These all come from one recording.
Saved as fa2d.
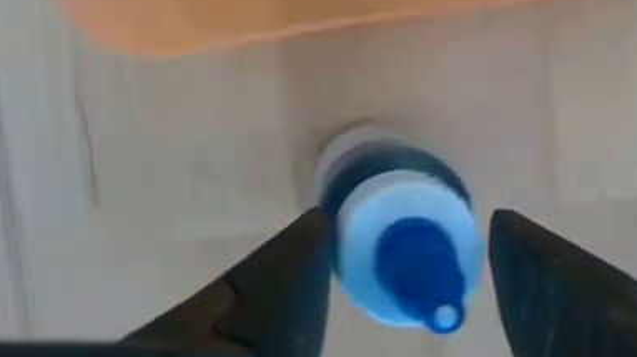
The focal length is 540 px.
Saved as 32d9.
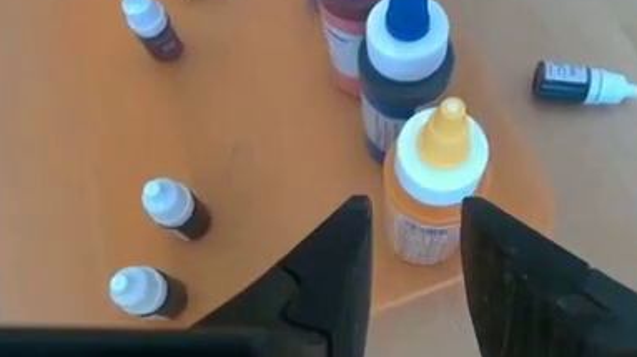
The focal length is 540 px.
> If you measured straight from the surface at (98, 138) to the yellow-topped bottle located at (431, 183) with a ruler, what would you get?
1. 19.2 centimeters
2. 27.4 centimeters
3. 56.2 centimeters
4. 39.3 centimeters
1
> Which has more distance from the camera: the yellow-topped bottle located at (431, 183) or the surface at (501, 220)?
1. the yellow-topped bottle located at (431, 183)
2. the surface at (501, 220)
1
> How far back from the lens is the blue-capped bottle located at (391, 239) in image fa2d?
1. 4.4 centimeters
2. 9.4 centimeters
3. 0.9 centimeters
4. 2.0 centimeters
2
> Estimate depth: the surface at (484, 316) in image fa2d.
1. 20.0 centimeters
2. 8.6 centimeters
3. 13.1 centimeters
1
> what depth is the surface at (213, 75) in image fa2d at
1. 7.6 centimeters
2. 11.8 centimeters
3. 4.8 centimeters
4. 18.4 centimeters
4
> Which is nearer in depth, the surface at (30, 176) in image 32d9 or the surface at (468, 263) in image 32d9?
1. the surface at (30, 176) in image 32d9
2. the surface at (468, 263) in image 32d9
2
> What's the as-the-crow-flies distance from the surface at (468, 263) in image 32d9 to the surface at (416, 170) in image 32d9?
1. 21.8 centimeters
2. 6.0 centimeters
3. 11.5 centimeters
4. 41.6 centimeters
2
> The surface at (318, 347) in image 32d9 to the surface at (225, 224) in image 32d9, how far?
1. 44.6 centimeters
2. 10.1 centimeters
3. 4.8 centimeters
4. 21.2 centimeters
4
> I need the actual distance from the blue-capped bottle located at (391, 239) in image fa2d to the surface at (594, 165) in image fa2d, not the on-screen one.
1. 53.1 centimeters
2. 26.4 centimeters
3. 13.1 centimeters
3
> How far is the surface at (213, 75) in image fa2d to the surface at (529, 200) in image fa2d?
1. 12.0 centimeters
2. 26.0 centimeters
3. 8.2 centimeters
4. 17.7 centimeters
1
